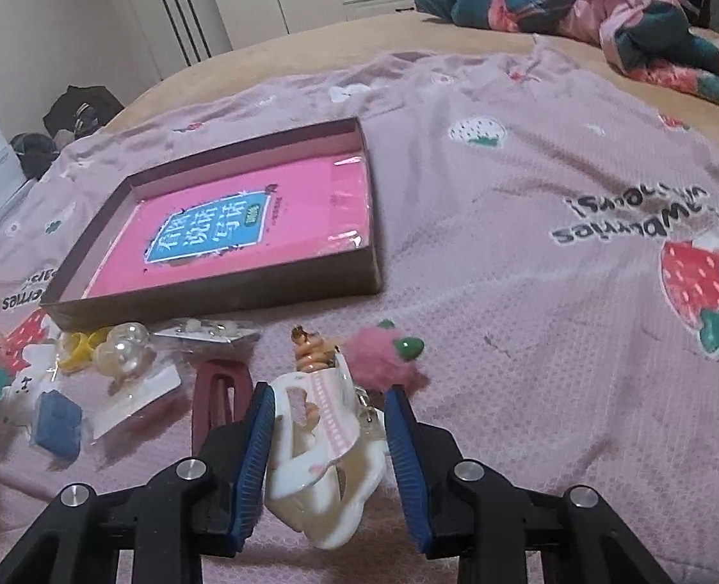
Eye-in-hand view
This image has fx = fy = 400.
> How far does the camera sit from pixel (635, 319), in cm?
It's about 19.3 cm away.
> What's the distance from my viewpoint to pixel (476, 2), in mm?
Somewhere near 887 mm.
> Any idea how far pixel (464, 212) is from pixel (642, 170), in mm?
Looks like 193 mm.
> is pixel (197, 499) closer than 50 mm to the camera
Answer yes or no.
No.
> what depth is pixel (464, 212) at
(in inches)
Estimated at 11.6 in.
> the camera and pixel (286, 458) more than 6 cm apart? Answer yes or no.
Yes.
